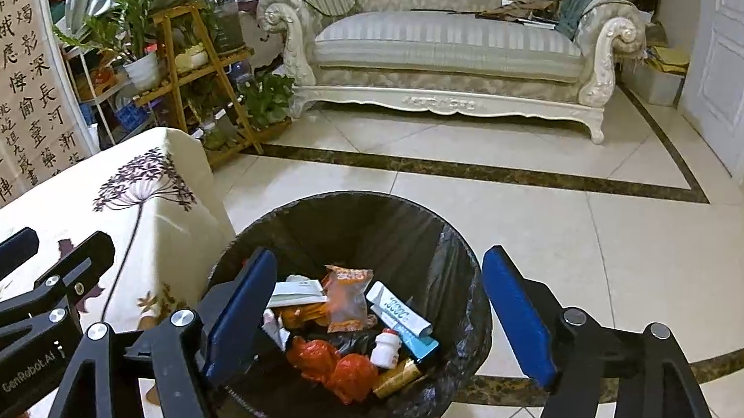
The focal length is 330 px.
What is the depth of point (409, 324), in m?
0.290
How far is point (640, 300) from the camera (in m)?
0.697
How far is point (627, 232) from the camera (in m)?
0.916
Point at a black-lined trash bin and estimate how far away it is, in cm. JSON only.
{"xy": [353, 196], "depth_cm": 38.3}
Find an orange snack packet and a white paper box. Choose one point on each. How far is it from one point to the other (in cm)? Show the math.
Orange snack packet: pixel (345, 300), depth ≈ 32.6 cm
White paper box: pixel (296, 294), depth ≈ 31.5 cm
Difference in the image plane ≈ 5.1 cm
Depth difference = 32.6 - 31.5 = 1.1 cm
Distance = √(difference in the image plane² + depth difference²) = √(5.1² + 1.1²) = 5.2 cm
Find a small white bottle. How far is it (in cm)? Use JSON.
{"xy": [385, 347], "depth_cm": 27.4}
